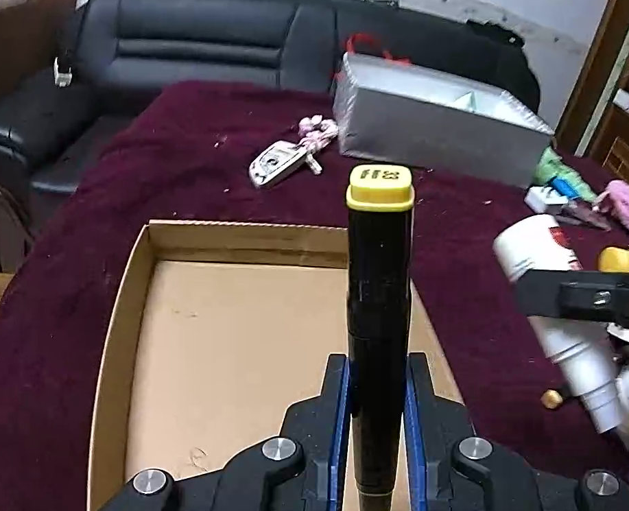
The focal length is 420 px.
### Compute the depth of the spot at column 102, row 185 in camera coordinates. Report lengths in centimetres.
~37.0 cm.

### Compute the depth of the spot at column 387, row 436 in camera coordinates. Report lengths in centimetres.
~10.4 cm.

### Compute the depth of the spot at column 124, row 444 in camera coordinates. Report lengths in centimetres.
~20.1 cm.

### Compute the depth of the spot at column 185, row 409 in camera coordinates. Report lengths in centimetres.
~22.8 cm.

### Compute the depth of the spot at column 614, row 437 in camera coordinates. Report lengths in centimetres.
~24.7 cm.

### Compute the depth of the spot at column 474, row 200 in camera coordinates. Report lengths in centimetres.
~48.7 cm.

